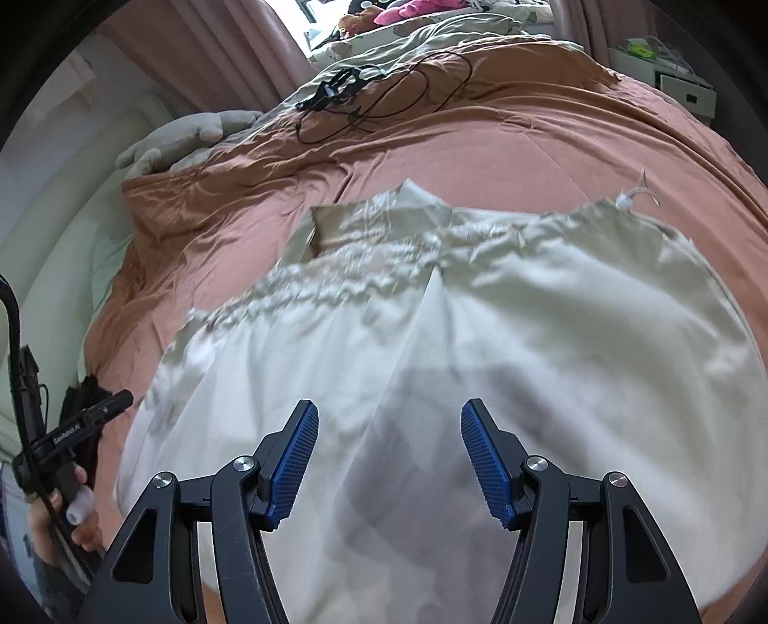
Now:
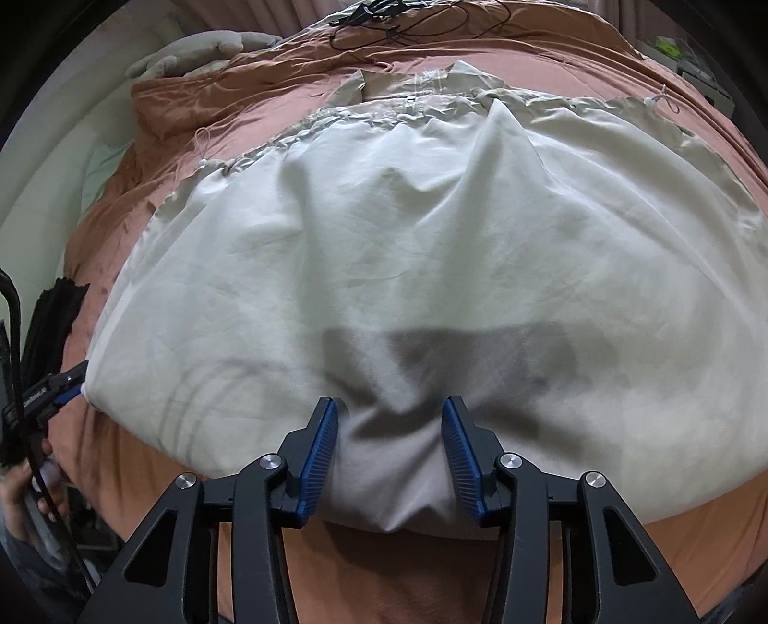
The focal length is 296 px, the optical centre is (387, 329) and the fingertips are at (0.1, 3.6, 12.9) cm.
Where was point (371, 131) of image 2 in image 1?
[317, 317]
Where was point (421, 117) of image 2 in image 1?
[363, 290]
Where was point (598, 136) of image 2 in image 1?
[547, 298]
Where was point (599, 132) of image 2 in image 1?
[549, 290]
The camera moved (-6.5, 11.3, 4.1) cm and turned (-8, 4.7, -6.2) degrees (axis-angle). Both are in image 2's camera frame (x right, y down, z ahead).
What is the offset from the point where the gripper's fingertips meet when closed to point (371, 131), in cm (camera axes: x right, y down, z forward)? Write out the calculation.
Same point in image 1: (317, 317)
Lens distortion: too large to triangulate
Depth ≈ 20.4 cm
Right of the camera ≈ -1.3 cm
Down from the camera ≈ -16.4 cm
From the fingertips = (right, down, depth) - fingertips = (-1.3, -16.4, 20.4) - (0.1, 3.6, 12.9) = (-1.4, -20.0, 7.5) cm
Between the fingers? no
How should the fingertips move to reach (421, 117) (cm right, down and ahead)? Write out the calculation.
Same point in image 1: (363, 290)
Lens distortion: too large to triangulate
Depth ≈ 20.3 cm
Right of the camera ≈ 2.9 cm
Down from the camera ≈ -18.1 cm
From the fingertips = (right, down, depth) - fingertips = (2.9, -18.1, 20.3) - (0.1, 3.6, 12.9) = (2.8, -21.7, 7.4) cm
Between the fingers? no
